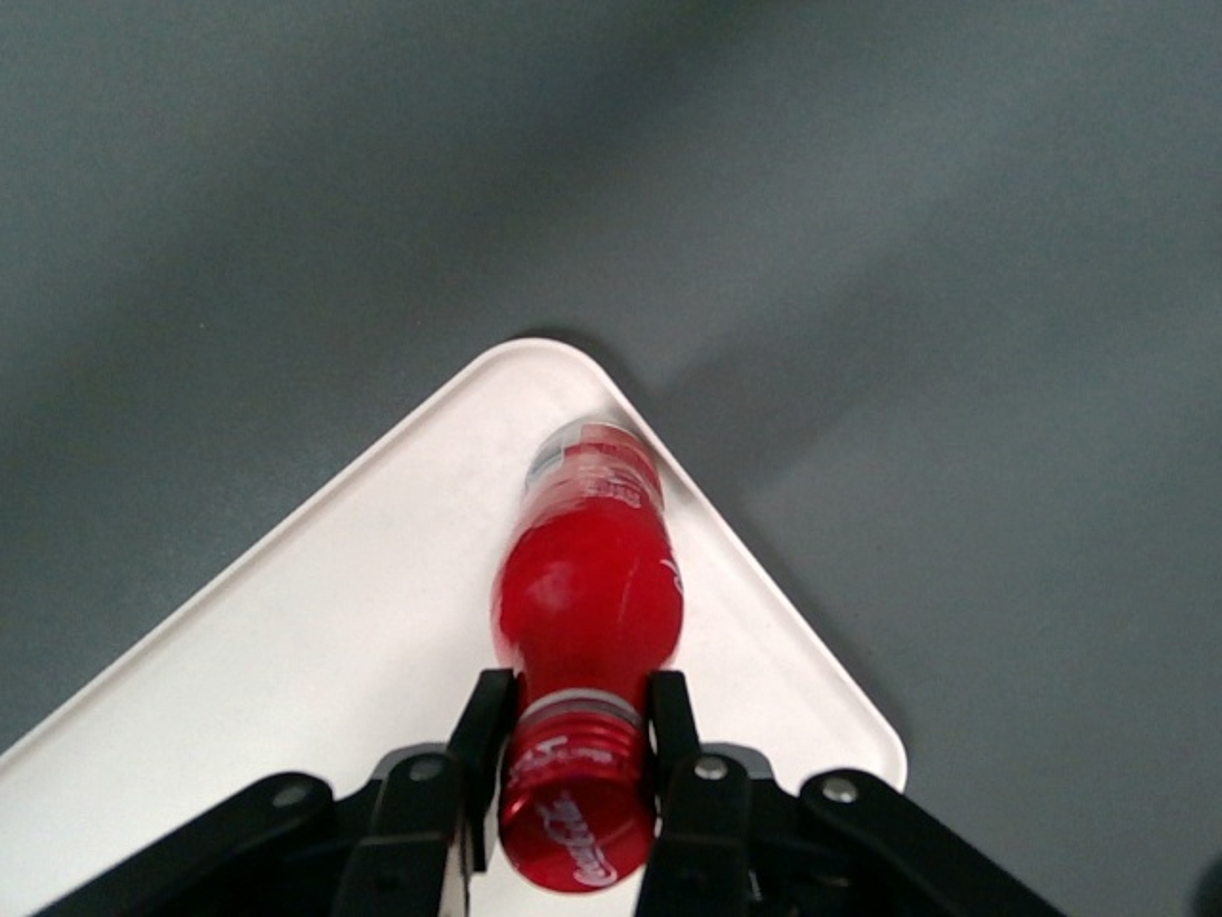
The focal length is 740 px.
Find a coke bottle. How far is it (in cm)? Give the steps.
Location: (587, 572)
Opposite edges: (501, 658), (671, 658)
Apparent size = 671 - 501 = 170 px
Physical size: about 3.8 cm
Distance from the camera = focal length * physical size / apparent size = 740 * 3.8 / 170 = 16.5 cm
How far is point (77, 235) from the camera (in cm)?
26.9
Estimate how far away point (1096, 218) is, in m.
0.288
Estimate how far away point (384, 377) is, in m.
0.285
